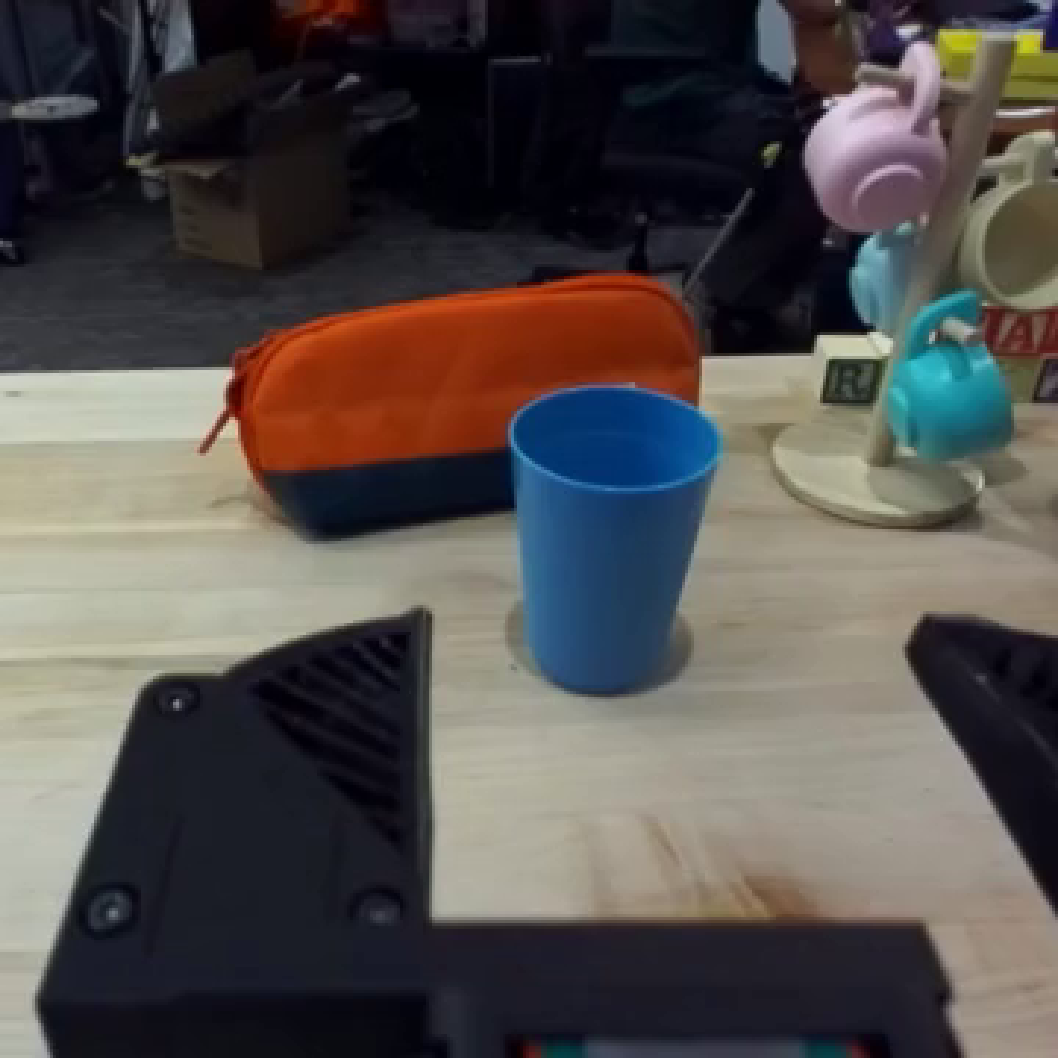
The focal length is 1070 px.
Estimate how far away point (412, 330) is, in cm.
48.4
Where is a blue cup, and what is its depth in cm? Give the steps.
Location: (612, 442)
Opposite edges: (614, 386), (614, 692)
Span in the image = 692 - 386 = 306 px
Physical span ~ 11.7 cm
Distance from the camera = focal length * physical span / span in the image = 1070 * 11.7 / 306 = 40.9 cm
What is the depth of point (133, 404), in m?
0.57
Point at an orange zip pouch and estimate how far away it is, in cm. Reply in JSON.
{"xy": [377, 395], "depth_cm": 48.8}
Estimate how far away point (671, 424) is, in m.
0.40
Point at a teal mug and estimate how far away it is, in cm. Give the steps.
Location: (947, 401)
Opposite edges: (919, 314), (964, 457)
Span in the image = sqrt((964 - 919)**2 + (457 - 314)**2) = 150 px
Physical span ~ 6.6 cm
Distance from the camera = focal length * physical span / span in the image = 1070 * 6.6 / 150 = 47.1 cm
